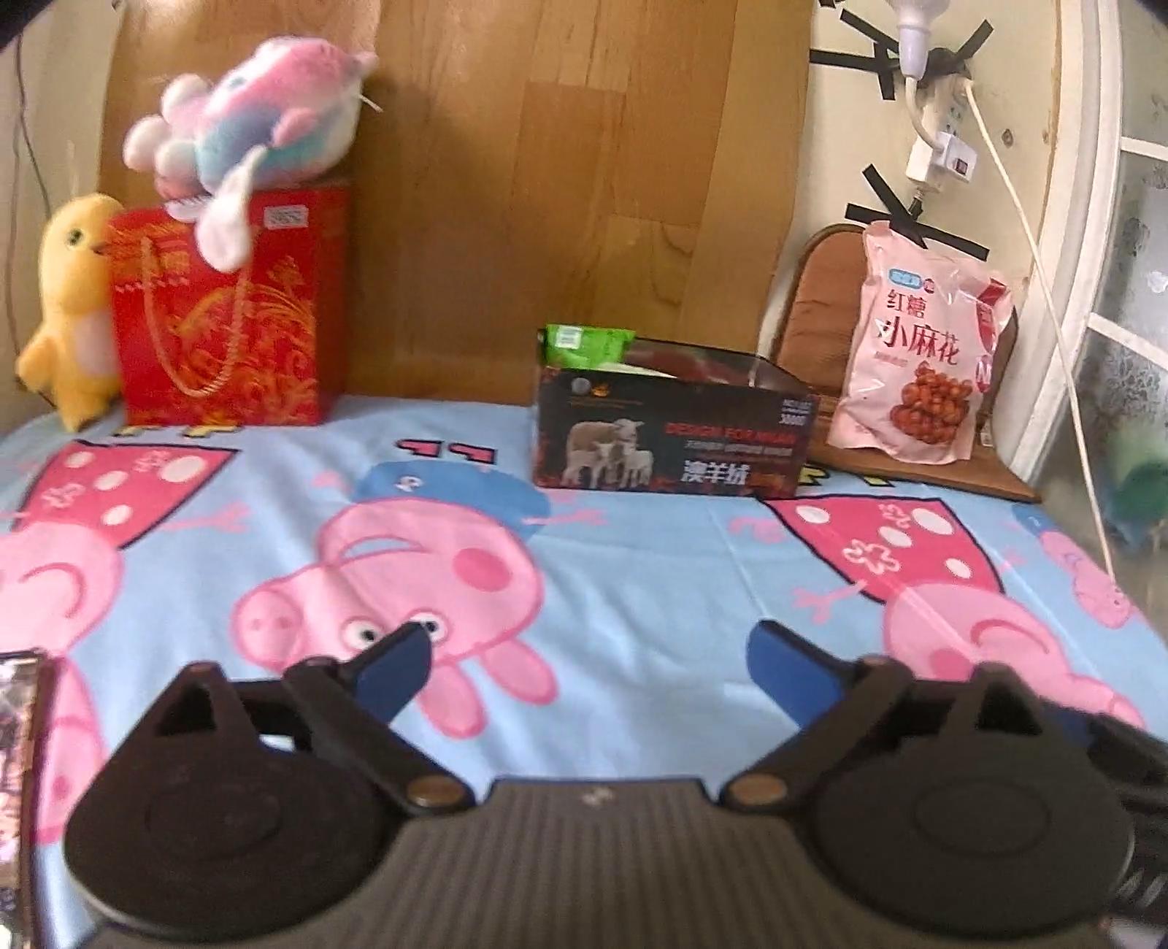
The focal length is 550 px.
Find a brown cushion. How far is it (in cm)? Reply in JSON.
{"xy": [811, 307], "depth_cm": 49.8}
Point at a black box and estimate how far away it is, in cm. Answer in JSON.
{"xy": [669, 431], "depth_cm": 34.9}
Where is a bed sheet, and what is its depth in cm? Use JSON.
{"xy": [643, 570], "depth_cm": 29.2}
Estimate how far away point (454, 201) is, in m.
0.41
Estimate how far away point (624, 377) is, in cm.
32.7
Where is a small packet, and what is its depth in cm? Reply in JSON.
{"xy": [588, 345], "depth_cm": 40.1}
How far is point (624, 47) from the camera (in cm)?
34.5
